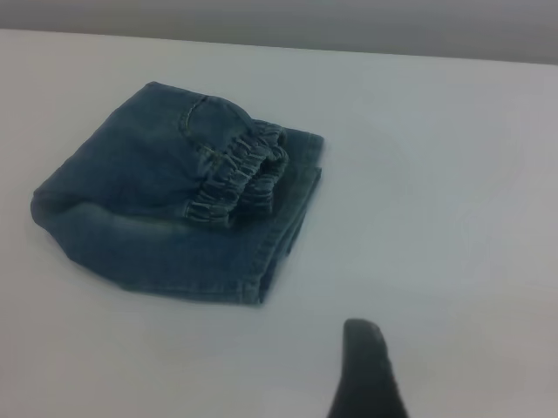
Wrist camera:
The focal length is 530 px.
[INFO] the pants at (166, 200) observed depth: 53 centimeters.
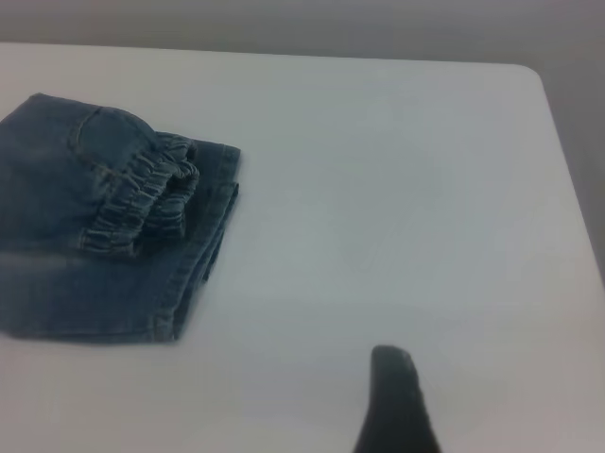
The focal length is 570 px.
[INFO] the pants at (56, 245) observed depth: 50 centimeters.
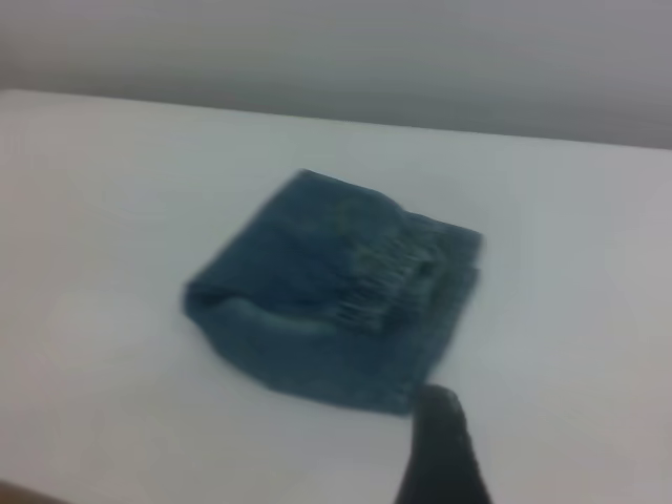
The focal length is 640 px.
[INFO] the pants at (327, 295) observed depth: 61 centimeters.
